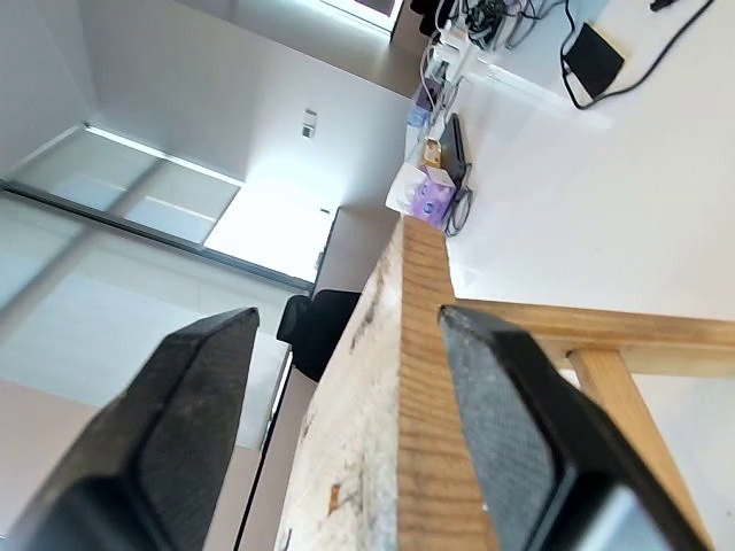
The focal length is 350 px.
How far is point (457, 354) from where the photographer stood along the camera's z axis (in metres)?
0.086

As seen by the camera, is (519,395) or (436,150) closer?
(519,395)

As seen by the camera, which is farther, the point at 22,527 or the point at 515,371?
the point at 515,371

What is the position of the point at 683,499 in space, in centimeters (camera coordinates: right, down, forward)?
(11.1, 7.1, 11.8)

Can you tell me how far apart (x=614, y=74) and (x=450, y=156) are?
0.470 meters

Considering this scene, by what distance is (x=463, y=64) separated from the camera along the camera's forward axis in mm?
1024

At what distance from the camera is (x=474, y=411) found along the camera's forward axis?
0.250 ft

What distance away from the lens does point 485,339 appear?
7.2 centimetres

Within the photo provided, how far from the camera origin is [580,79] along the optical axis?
0.473 metres

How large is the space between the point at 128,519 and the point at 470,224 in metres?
0.748

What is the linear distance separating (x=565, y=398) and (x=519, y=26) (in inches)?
39.11

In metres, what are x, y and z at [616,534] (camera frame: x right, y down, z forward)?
(0.035, 0.033, 0.048)

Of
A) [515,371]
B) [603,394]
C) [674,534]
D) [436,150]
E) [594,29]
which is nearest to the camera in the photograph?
[674,534]

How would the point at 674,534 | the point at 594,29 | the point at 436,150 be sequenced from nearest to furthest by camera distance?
the point at 674,534, the point at 594,29, the point at 436,150

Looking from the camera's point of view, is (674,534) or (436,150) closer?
(674,534)

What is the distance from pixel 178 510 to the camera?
0.062 metres

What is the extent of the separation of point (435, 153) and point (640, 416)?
887mm

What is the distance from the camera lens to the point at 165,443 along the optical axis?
0.059 metres

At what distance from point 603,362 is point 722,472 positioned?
144 millimetres

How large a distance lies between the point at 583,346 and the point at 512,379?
11.7 centimetres

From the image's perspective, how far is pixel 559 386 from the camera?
0.062 m

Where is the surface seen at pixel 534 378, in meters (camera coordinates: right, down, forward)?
(0.031, 0.015, 0.063)

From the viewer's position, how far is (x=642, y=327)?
0.521 ft
